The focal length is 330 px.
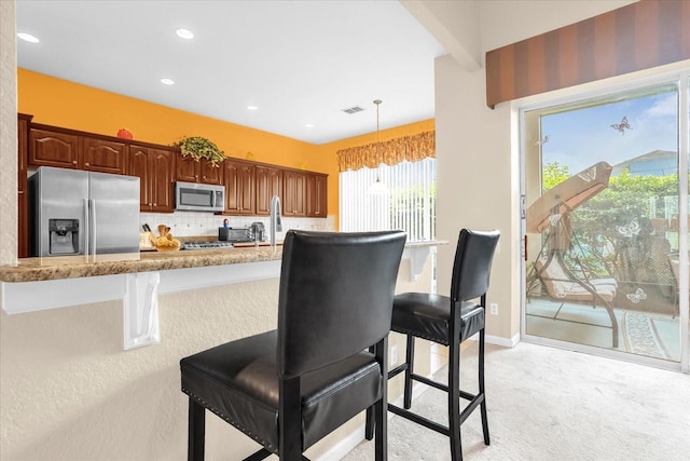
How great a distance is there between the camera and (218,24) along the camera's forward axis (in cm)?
271

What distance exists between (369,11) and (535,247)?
2.56 metres

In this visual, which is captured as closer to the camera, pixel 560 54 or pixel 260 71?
pixel 560 54

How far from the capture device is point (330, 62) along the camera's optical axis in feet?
11.0

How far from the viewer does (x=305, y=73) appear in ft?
11.8

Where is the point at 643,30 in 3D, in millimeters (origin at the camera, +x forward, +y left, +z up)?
(2328, -2082, 1393)

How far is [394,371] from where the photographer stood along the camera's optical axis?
1.77m

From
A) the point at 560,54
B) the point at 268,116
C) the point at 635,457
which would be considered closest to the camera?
the point at 635,457

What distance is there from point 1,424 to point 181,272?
514 millimetres

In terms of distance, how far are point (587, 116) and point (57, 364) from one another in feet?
12.6

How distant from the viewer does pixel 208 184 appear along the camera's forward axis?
473 cm

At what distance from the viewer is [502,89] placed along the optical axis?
2914 millimetres

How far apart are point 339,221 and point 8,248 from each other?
577 cm

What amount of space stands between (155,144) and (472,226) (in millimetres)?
3999

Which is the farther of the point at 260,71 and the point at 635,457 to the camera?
the point at 260,71

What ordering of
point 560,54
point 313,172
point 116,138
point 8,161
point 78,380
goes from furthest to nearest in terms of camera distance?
point 313,172, point 116,138, point 560,54, point 78,380, point 8,161

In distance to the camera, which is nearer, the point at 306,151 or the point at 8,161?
the point at 8,161

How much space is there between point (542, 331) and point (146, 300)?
3367 millimetres

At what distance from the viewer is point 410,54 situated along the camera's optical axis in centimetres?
324

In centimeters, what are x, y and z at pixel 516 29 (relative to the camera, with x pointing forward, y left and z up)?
(289, -149, 174)

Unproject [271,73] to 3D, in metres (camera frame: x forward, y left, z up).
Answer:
(3.59, 0.80, 1.69)

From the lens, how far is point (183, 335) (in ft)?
3.66

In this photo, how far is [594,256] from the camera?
292 centimetres
